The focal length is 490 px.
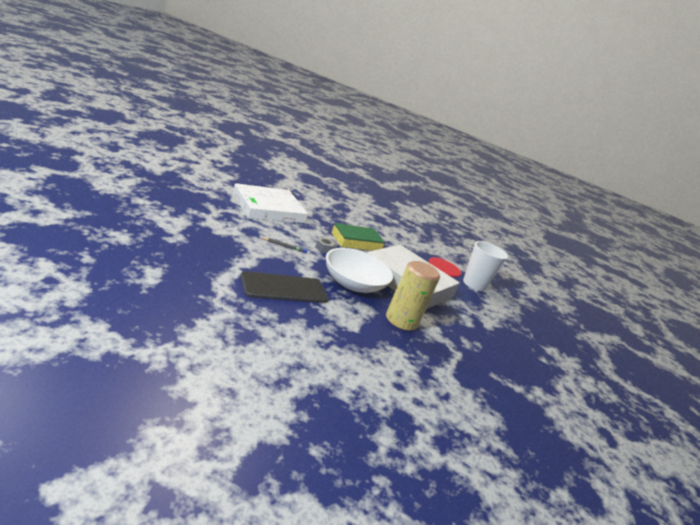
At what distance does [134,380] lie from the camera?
62.6 centimetres

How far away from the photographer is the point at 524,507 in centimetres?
64.3

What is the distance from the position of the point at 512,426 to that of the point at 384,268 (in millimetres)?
416

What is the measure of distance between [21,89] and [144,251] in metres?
0.935

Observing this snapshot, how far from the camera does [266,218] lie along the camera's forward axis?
46.23 inches

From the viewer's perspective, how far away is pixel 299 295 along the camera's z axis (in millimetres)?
911

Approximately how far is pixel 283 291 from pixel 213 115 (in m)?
1.179

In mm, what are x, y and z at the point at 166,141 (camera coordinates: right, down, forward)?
(-537, -355, 1438)

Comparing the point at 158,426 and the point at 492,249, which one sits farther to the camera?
the point at 492,249

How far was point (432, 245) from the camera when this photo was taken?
137.6 centimetres

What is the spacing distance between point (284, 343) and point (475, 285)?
586 mm

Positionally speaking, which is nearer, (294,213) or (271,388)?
(271,388)

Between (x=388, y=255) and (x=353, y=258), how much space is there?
88 millimetres

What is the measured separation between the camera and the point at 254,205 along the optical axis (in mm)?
1160

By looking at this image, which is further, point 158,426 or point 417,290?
point 417,290

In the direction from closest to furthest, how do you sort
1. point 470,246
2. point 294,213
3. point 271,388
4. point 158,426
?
point 158,426 → point 271,388 → point 294,213 → point 470,246

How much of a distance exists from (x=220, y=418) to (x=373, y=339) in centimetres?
33.4

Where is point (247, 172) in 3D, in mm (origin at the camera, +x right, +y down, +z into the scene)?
(-297, -259, 1419)

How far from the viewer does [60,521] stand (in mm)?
454

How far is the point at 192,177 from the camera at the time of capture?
1.265 metres

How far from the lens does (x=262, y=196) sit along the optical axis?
1223 millimetres

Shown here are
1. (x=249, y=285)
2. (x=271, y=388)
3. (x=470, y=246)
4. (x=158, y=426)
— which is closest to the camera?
(x=158, y=426)

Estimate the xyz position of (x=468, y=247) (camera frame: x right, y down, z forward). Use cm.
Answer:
(35.1, -4.5, 145.6)
